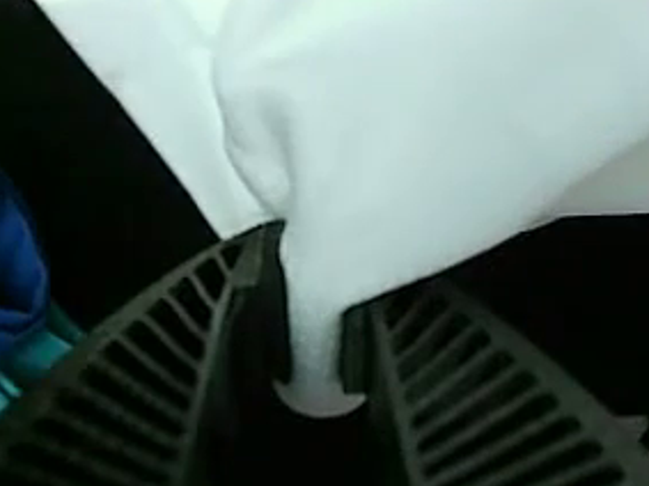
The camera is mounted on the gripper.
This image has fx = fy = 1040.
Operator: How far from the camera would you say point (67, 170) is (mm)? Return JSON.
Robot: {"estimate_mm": 199}
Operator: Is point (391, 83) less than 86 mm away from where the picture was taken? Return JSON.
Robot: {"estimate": false}
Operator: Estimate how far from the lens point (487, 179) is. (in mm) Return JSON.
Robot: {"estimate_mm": 127}
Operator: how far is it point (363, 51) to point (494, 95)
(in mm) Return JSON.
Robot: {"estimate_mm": 17}
